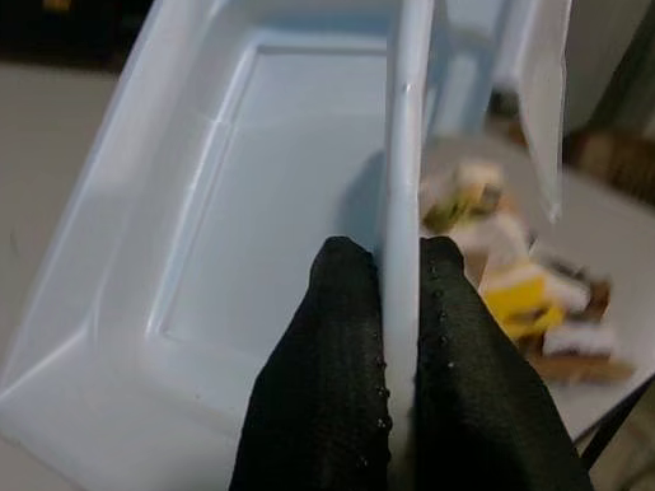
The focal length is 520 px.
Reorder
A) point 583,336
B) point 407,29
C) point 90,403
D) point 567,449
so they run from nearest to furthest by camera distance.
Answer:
point 567,449
point 407,29
point 90,403
point 583,336

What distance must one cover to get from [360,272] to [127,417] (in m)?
0.100

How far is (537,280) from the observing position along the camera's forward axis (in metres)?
0.352

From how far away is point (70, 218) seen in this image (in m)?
0.154

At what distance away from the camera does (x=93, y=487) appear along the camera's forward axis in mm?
134

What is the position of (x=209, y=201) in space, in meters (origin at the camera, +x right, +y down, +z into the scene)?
(-0.038, -0.014, 0.167)

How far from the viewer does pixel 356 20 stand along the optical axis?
16.4cm

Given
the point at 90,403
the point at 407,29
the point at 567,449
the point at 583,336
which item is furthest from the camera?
the point at 583,336

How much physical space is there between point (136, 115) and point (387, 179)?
10.9cm

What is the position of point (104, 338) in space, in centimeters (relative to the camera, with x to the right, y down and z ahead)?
(-6.7, 2.8, 15.9)

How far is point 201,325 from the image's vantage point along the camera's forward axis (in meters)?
0.156

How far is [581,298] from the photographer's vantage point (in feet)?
1.179

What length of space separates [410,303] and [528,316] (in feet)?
0.979

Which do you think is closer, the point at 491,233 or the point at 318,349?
the point at 318,349

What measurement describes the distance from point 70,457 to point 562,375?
0.963ft

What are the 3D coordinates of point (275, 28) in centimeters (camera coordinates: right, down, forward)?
(-1.8, -7.6, 17.7)

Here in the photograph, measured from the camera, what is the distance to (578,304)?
0.357 m

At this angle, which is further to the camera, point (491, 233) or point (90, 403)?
point (491, 233)

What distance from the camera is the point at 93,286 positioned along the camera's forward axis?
159 mm

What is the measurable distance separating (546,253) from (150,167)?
1.533 feet

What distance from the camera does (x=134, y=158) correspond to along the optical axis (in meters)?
0.160

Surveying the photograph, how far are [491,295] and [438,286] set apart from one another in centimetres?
29.3

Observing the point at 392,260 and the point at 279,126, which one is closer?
the point at 392,260
